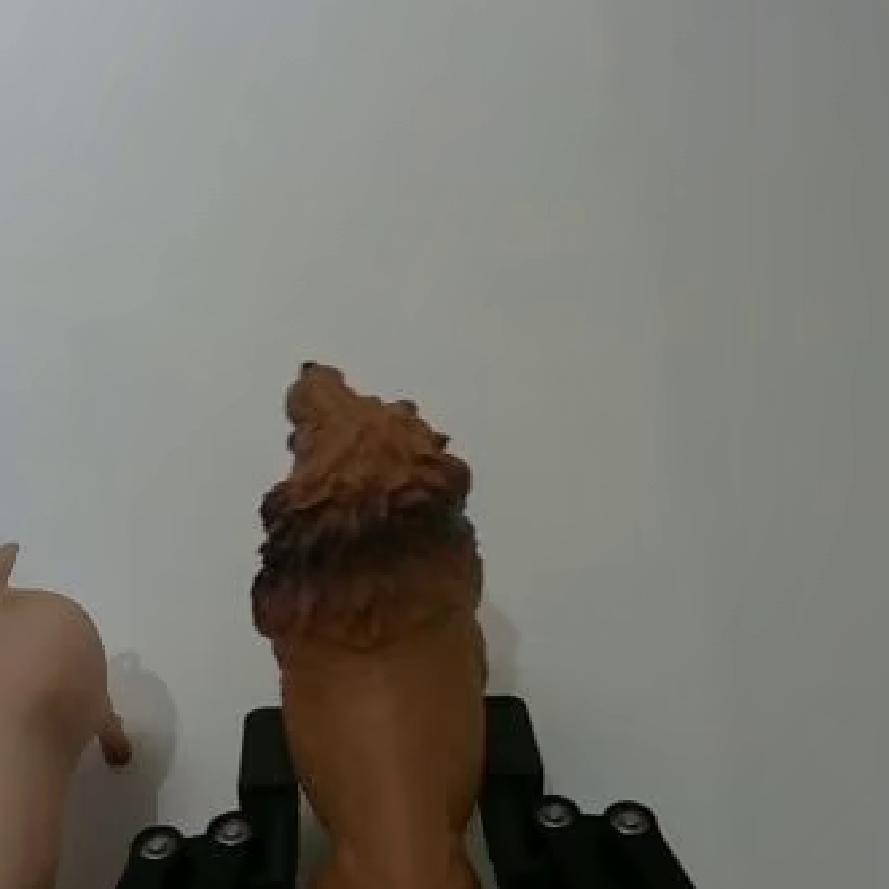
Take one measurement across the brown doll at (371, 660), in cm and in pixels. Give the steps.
Physical span ≈ 2.9 cm
Opposite edges: (276, 663), (483, 657)
Apparent span = √((483 - 276)² + (663 - 657)²) = 207 px
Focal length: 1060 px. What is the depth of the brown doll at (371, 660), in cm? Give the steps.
Depth = focal length · physical span / apparent span = 1060 · 2.9 / 207 = 14.9 cm
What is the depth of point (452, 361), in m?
0.236
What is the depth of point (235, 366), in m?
0.237
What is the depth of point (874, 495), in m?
0.213
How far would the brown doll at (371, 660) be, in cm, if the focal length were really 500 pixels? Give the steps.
Depth = focal length · physical span / apparent span = 500 · 2.9 / 207 = 7.0 cm
